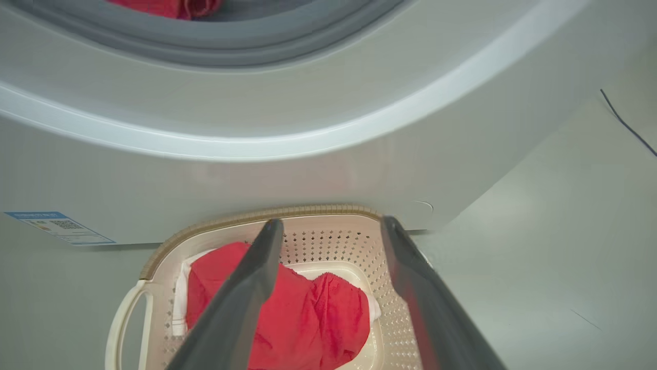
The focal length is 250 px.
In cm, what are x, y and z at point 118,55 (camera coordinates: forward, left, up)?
(12.4, 10.8, 7.3)

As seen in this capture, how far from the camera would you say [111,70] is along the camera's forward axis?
0.426 feet

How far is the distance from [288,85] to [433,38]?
3.31 inches

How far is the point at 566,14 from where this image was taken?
11.1cm

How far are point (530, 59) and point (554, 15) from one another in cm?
2.1

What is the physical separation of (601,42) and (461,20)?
0.245ft

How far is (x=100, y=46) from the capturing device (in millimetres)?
120

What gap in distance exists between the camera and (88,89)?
13.7 cm

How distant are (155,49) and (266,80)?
0.196 feet

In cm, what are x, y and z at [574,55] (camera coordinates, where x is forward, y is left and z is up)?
(12.7, -13.2, 7.6)

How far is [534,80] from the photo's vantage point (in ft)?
0.47

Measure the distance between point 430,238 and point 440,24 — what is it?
381 mm

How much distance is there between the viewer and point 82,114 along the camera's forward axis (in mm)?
150

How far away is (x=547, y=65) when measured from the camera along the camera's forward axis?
0.435 feet

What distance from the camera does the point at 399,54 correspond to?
0.14 meters

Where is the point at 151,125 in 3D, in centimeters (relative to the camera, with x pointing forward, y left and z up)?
(16.3, 11.7, 4.7)

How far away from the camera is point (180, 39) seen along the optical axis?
5.10 inches
